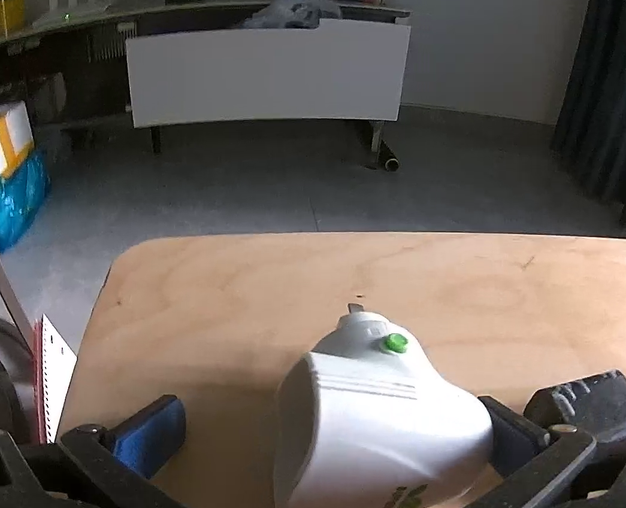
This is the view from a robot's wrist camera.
Can you tell me whether the spot at column 149, row 396 or the wood table located at column 270, row 285 is closer to the camera?
spot at column 149, row 396
Need depth of the spot at column 152, row 371 from the camera. In centimetres, please.
16.9
Work out how far the spot at column 444, row 210 is from the camera's viewpoint. In centimetres, please.
102.6
depth of the spot at column 574, row 320
In centimetres, please.
20.5
Can you tell how far the spot at column 30, row 398 is from the camera, in centimetres?
53.3
So how far is the spot at column 385, row 202 from the wood table located at column 270, row 285, in centimetres?
85.0
How far does the spot at column 587, row 483 lie from the point of view of this shot, in centimetres?
7.5
